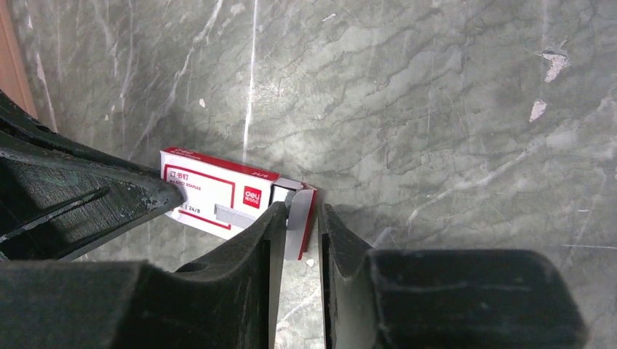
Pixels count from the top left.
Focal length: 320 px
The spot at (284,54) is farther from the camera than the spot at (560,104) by 4.5 centimetres.
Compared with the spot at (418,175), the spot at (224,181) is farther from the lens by 2.7 centimetres.
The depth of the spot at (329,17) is 14.2 centimetres.
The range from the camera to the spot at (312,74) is 14.9 centimetres.
